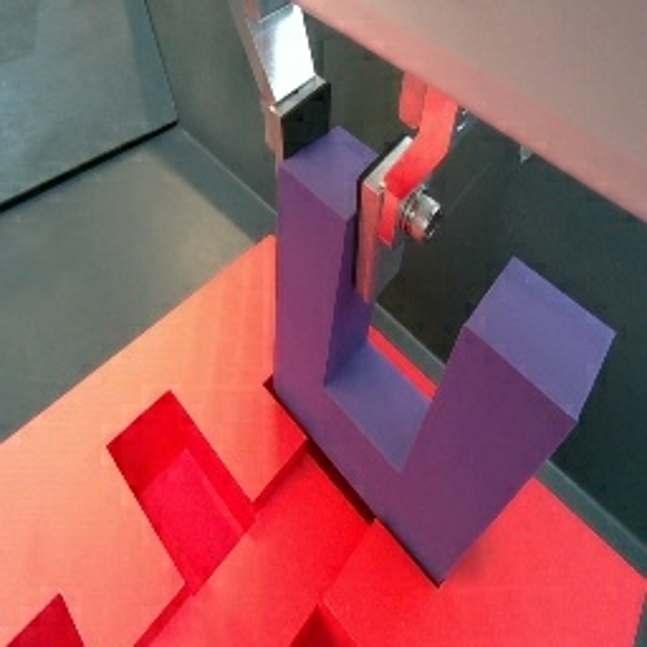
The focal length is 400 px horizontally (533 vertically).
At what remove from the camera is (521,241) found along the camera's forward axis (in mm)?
232

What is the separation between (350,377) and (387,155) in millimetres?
80

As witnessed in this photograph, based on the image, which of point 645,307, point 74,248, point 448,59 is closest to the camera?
point 448,59

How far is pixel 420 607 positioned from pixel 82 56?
43.3 cm

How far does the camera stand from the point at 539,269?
22.9 centimetres

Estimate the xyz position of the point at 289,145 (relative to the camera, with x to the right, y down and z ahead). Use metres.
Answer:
(-0.009, -0.044, 0.131)

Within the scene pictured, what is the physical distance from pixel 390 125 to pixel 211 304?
0.488 ft

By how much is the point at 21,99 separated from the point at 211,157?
0.16 meters

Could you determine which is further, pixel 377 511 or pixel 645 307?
pixel 645 307

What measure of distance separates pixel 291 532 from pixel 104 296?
0.672 ft

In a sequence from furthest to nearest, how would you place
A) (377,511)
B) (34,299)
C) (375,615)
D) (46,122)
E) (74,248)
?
1. (46,122)
2. (74,248)
3. (34,299)
4. (377,511)
5. (375,615)

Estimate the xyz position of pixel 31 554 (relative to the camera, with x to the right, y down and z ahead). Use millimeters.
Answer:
(-111, 68, 152)

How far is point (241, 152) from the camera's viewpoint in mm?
364

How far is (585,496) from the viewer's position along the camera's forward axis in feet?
0.78

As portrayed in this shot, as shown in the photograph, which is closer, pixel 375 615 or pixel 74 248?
pixel 375 615

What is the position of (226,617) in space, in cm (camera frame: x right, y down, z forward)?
(-3.6, 8.7, 15.4)

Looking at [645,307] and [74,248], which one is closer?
[645,307]

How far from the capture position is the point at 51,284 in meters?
0.29

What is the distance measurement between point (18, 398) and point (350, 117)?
25.9 centimetres

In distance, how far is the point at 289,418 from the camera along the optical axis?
19.1 centimetres

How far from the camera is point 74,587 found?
14.7 cm

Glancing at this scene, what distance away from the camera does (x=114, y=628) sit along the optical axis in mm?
142

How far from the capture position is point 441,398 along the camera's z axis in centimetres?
12.3
